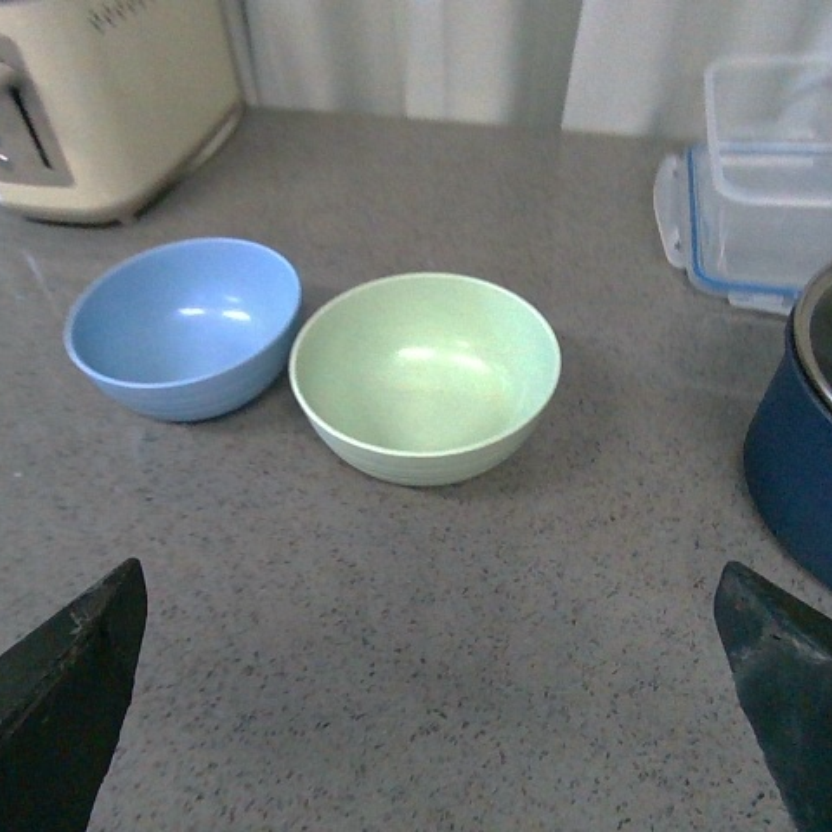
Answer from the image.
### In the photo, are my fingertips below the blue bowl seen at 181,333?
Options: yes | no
yes

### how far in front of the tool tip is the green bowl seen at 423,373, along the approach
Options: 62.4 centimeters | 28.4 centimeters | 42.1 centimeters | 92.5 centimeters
28.4 centimeters

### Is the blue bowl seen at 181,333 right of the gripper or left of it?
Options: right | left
left

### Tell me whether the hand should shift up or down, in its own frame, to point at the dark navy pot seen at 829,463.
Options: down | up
down

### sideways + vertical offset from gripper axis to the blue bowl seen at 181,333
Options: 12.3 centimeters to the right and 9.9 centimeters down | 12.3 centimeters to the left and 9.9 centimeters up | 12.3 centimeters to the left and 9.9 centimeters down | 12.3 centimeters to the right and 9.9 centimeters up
12.3 centimeters to the left and 9.9 centimeters down

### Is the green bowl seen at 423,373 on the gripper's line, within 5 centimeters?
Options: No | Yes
No

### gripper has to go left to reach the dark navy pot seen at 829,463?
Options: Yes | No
No

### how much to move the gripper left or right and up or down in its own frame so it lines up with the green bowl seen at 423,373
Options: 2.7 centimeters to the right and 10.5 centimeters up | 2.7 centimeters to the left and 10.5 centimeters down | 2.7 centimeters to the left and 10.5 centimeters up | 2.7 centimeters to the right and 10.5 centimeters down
2.7 centimeters to the right and 10.5 centimeters down

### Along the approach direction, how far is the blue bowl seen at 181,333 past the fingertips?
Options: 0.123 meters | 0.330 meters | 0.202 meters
0.330 meters

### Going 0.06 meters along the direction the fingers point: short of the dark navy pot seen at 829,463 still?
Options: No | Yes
Yes

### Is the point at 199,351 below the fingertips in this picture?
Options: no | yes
no

